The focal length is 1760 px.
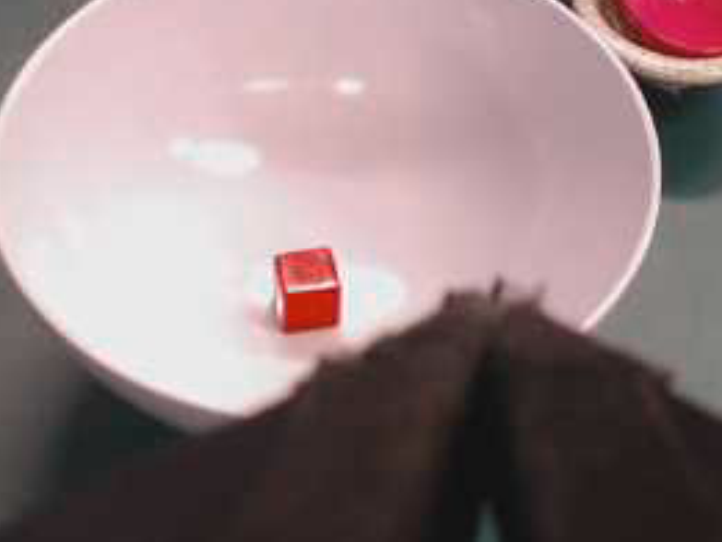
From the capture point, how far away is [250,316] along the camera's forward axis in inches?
15.75

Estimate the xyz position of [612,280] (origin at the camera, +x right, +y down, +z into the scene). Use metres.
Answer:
(0.050, 0.002, 0.349)

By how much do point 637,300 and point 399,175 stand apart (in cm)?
6.4

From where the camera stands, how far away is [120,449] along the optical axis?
0.39 m

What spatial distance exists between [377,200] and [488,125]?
0.03 metres

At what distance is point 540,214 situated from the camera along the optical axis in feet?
1.30

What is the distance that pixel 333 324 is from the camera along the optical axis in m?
0.40

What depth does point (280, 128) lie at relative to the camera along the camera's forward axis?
421mm

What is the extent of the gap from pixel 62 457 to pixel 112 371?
0.210 feet

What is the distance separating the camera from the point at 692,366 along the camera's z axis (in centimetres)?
40.3

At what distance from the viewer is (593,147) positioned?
38.5cm

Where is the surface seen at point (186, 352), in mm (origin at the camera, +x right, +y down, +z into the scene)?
(-38, 18, 385)

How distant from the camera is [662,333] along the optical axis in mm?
409

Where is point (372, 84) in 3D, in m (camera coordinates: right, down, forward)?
(0.003, -0.045, 0.421)

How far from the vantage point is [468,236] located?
0.41 metres
